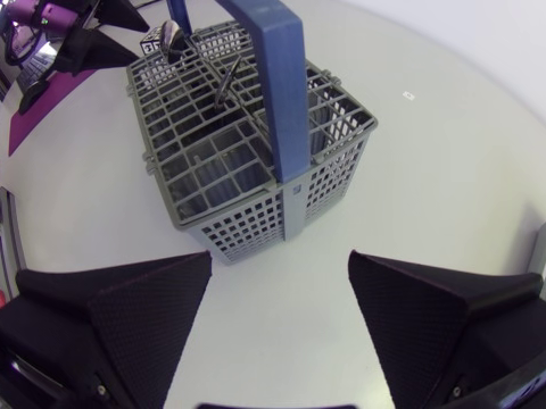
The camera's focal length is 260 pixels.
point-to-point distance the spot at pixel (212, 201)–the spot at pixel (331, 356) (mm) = 175
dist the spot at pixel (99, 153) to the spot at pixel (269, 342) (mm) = 348
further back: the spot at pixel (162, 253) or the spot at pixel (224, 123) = spot at pixel (162, 253)
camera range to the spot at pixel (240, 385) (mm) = 195
